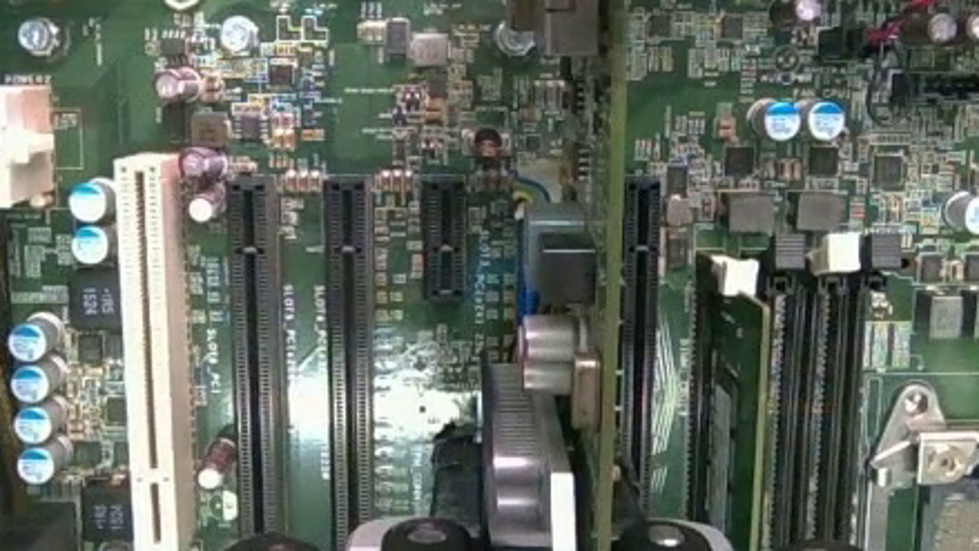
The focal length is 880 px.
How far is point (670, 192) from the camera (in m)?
0.192
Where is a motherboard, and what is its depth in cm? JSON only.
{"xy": [870, 273], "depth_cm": 19.1}
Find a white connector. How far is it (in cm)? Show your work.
Location: (148, 177)
Opposite edges: (126, 361), (188, 358)
Apparent size = sqrt((188 - 126)^2 + (361 - 358)^2) = 62 px
Physical size: about 1.3 cm
Distance = focal length * physical size / apparent size = 880 * 1.3 / 62 = 18.5 cm
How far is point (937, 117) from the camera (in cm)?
19.2
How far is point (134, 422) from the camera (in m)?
0.181
